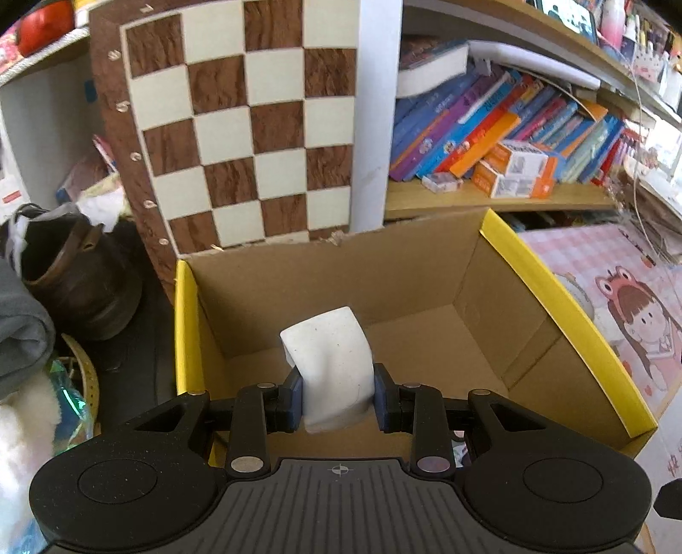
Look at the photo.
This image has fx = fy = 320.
Say whether the white block near column 330, row 362 sits closer to the lens than the surface at column 505, row 168 does.
Yes.
the depth at the surface at column 157, row 339?
The surface at column 157, row 339 has a depth from the camera of 22.7 centimetres.
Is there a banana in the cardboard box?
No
Distance of the white block near column 330, row 362 relative to the surface at column 613, row 329?
Going straight from the surface at column 613, row 329 to the white block near column 330, row 362 covers 39.7 centimetres.
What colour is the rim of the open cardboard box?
Yellow
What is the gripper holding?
A white, block-like object
